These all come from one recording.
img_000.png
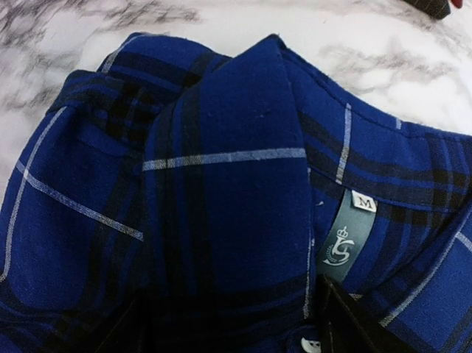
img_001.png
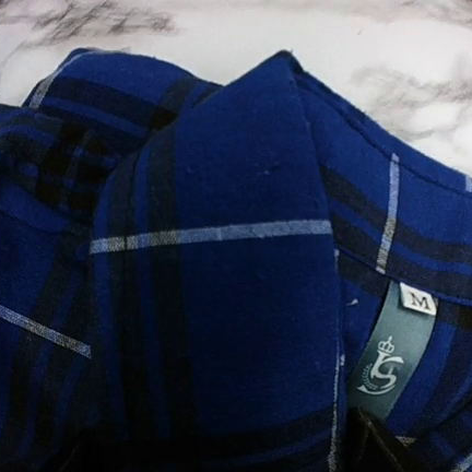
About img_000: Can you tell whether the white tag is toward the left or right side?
Right

